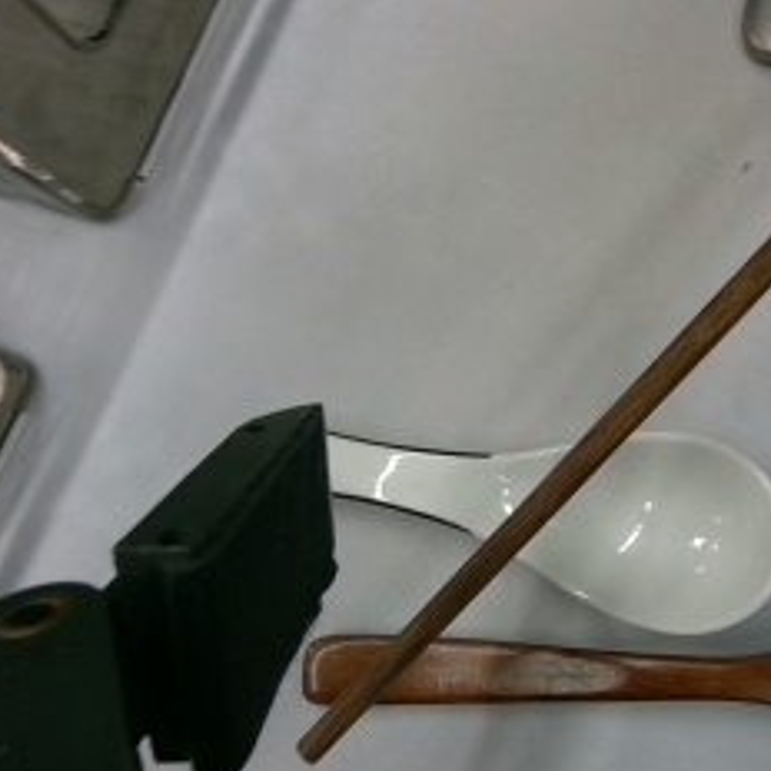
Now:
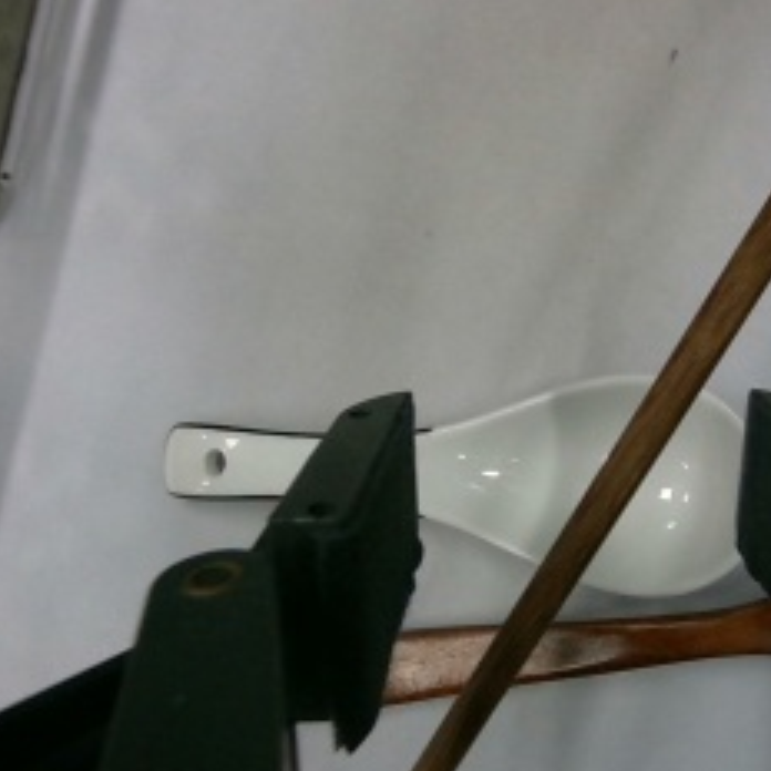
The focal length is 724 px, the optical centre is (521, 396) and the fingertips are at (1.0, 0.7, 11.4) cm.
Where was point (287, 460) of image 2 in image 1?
[365, 466]
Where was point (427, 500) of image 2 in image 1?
[473, 517]
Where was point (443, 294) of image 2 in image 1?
[514, 339]
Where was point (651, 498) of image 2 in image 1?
[680, 543]
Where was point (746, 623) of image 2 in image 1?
[753, 672]
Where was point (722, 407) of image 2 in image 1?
[754, 470]
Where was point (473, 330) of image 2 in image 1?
[536, 375]
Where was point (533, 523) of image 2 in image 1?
[575, 555]
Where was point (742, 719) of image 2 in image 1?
[734, 768]
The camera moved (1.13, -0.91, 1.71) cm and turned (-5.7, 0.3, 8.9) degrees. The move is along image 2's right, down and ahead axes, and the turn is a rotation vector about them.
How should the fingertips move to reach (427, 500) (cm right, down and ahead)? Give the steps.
Match in image 1: (473, 517)
Lens distortion: small
With the camera's turn undone = (473, 517) rotated by (5.7, -0.3, -8.9) degrees = (483, 450)
Parallax in x = 483 - 427 = 56 px
Pixels from centre = 483 - 521 = -38 px
Depth = (focal length · move right - pixels from centre · move ahead) / parallax = (724 · 1.13 - (-38) · 1.71) / 56 = (818.12 - (-64.98)) / 56 = 883.1 / 56 = 15.8 cm
Right of the camera = (x - centre x) · depth / focal length = (427 - 521) · 15.8 / 724 = -2.1 cm
Down from the camera = (y - centre y) · depth / focal length = (500 - 396) · 15.8 / 724 = 2.3 cm
From the fingertips = (right, down, depth) - fingertips = (-2.1, 2.3, 15.8) - (1.0, 0.7, 11.4) = (-3.1, 1.6, 4.4) cm
Between the fingers? no
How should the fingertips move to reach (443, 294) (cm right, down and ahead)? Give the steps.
Match in image 1: (514, 339)
Lens distortion: small
With the camera's turn undone = (514, 339) rotated by (5.7, -0.3, -8.9) degrees = (496, 268)
Parallax in x = 496 - 443 = 53 px
Pixels from centre = 496 - 521 = -25 px
Depth = (focal length · move right - pixels from centre · move ahead) / parallax = (724 · 1.13 - (-25) · 1.71) / 53 = (818.12 - (-42.75)) / 53 = 860.87 / 53 = 16.2 cm
Right of the camera = (x - centre x) · depth / focal length = (443 - 521) · 16.2 / 724 = -1.7 cm
Down from the camera = (y - centre y) · depth / focal length = (294 - 396) · 16.2 / 724 = -2.3 cm
From the fingertips = (right, down, depth) - fingertips = (-1.7, -2.3, 16.2) - (1.0, 0.7, 11.4) = (-2.7, -3.0, 4.8) cm
Between the fingers? no
